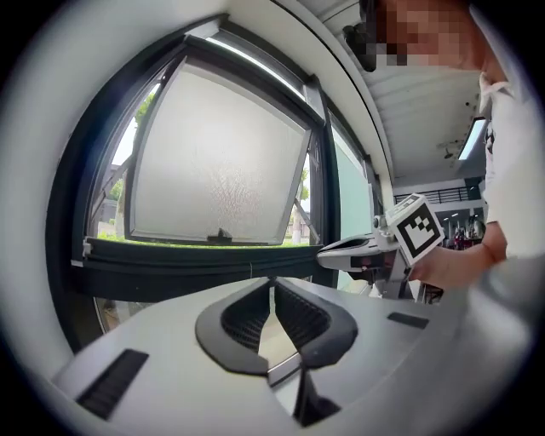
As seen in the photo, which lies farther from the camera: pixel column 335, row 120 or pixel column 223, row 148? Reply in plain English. Of pixel column 335, row 120 and pixel column 223, row 148, the more remote from the camera is pixel column 335, row 120.
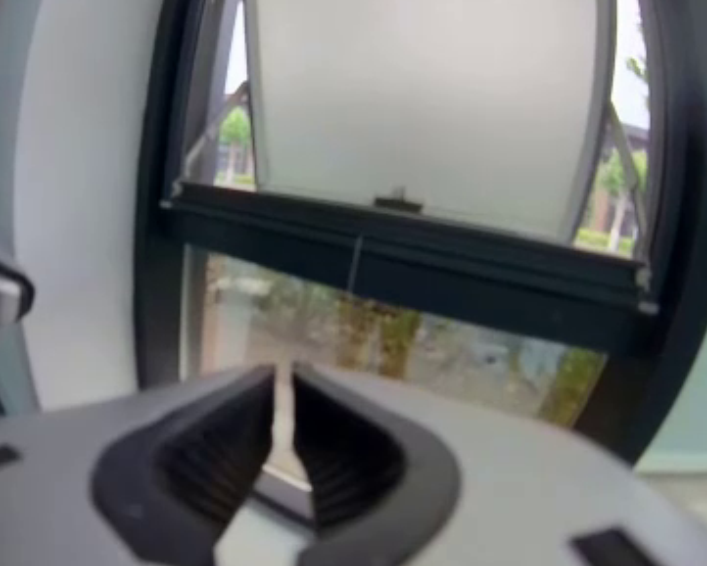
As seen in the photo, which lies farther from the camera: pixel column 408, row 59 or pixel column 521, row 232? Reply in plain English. Of pixel column 408, row 59 and pixel column 521, row 232, the more remote from the camera is pixel column 521, row 232.
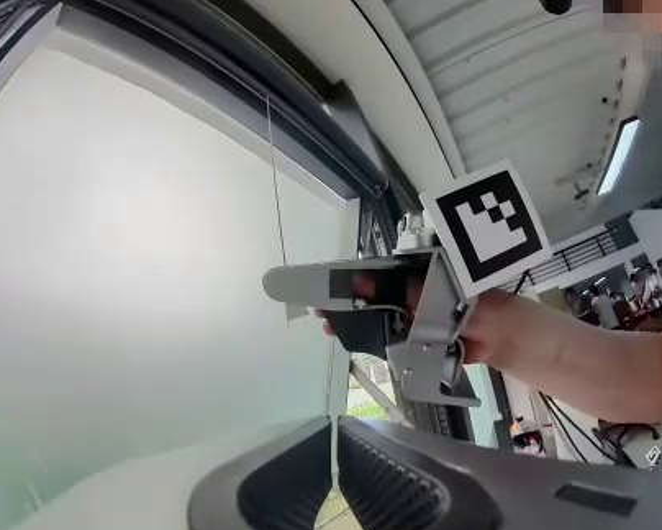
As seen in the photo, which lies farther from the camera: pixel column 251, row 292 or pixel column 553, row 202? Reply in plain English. Of pixel column 251, row 292 and pixel column 553, row 202, the more remote from the camera is pixel column 553, row 202.
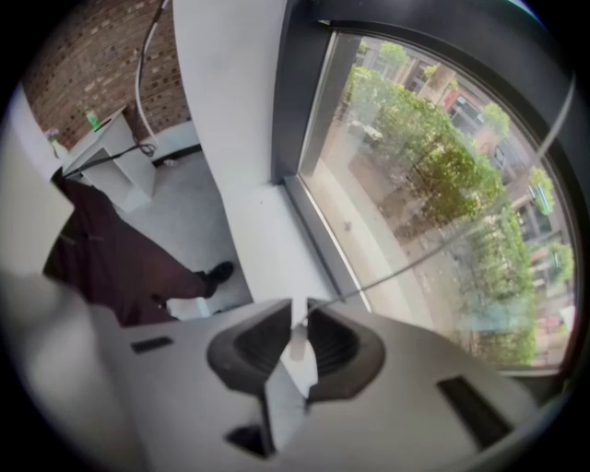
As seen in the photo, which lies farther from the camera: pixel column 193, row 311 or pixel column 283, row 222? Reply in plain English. Of pixel column 193, row 311 and pixel column 283, row 222, the more remote from the camera is pixel column 193, row 311.
